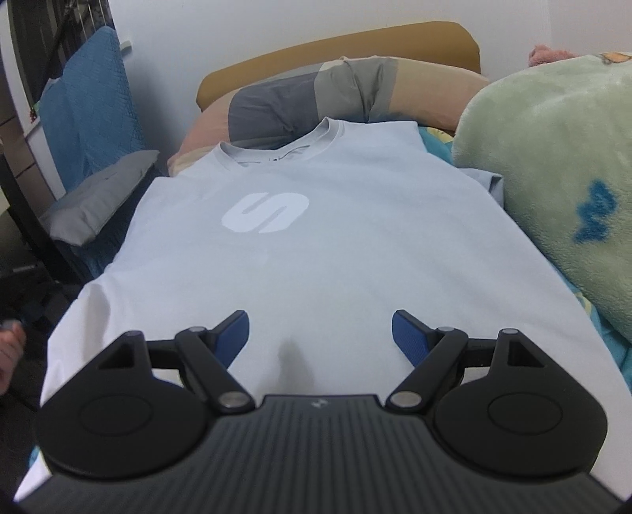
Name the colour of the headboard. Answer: Tan
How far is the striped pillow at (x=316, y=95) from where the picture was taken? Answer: 46.6 cm
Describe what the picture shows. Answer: A pale short-sleeved T-shirt lies spread out on a bed with a patterned pillow and a fluffy green item beside it, seen from above a black gripper.
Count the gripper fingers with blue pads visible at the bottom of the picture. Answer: There are two.
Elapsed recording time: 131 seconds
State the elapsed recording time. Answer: 131 seconds
